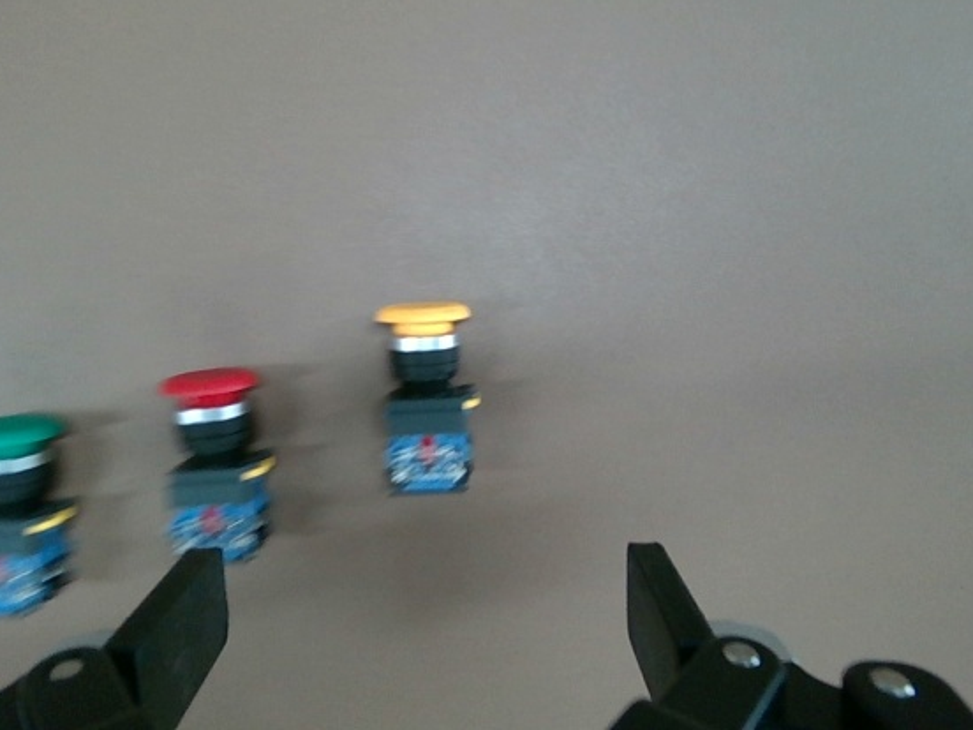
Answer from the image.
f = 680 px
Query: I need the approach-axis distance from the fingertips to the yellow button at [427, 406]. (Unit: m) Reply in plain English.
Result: The fingertips would draw even with the yellow button at [427, 406] after a forward move of 0.125 meters.
